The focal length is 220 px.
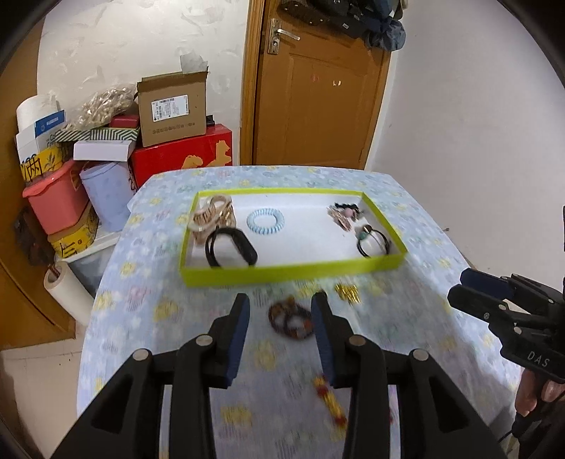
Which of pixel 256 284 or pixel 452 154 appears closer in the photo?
pixel 256 284

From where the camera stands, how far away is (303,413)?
0.460ft

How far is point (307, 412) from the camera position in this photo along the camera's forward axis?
14.0 cm

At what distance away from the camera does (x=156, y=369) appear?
62 mm

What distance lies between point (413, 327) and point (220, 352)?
230mm

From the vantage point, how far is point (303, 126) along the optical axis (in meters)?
0.992

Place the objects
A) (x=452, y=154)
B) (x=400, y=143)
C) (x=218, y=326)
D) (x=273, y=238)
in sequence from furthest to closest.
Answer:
(x=400, y=143) > (x=452, y=154) > (x=273, y=238) > (x=218, y=326)

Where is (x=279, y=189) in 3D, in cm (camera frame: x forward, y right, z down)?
(32.9, 0.1, -8.1)

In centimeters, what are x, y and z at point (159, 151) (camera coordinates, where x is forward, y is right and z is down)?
(63.0, -41.9, -31.8)

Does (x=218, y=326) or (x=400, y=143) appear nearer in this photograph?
(x=218, y=326)

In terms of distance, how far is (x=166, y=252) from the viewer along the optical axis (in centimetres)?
25.5

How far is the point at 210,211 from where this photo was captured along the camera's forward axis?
267mm

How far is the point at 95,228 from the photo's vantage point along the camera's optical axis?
607 mm

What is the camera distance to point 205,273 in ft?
0.684

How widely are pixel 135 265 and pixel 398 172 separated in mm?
1493

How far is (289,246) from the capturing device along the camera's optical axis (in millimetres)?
281

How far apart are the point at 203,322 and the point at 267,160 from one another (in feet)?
3.191

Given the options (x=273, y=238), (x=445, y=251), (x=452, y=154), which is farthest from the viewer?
(x=452, y=154)

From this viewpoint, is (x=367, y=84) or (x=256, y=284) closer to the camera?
(x=256, y=284)

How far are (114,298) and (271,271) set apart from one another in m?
0.190

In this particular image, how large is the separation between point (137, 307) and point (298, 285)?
0.183 metres

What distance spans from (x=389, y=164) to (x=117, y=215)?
1.563m

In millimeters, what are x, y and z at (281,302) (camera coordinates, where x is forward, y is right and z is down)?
(218, 2, 62)
